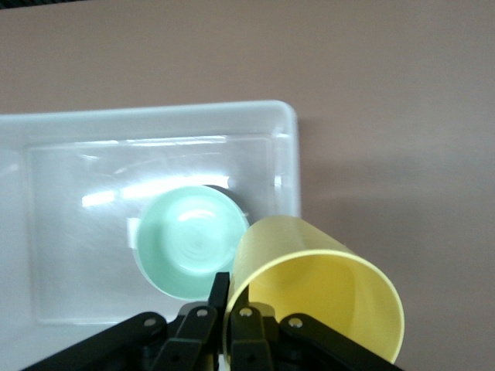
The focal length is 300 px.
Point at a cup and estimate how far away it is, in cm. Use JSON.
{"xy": [191, 228], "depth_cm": 35.2}
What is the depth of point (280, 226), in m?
0.176
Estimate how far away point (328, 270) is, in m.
0.198
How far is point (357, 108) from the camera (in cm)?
34.6
